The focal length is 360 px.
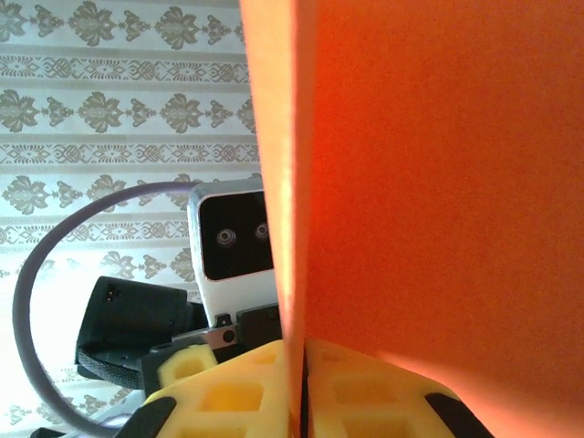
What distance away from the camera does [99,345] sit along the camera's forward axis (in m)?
0.204

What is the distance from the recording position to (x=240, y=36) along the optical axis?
611 mm

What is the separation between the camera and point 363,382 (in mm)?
70

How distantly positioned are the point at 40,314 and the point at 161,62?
0.494 meters

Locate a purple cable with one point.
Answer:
(26,276)

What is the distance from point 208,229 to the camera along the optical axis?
0.162m

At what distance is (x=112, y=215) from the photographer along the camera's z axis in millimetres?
629

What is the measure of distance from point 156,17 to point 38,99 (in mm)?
236

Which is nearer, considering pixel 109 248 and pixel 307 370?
pixel 307 370

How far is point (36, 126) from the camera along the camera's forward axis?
584 mm

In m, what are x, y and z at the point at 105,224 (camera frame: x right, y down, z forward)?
(-0.336, 0.009, 0.628)

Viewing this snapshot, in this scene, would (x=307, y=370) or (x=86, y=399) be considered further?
(x=86, y=399)

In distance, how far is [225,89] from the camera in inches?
24.59

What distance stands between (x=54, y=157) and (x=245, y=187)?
1.918 feet

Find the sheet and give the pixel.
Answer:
[438,172]

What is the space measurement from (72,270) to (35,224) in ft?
0.328

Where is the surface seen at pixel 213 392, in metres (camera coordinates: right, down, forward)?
(-0.015, 0.033, 0.067)

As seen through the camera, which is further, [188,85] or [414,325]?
[188,85]

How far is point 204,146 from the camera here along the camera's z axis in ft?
2.092
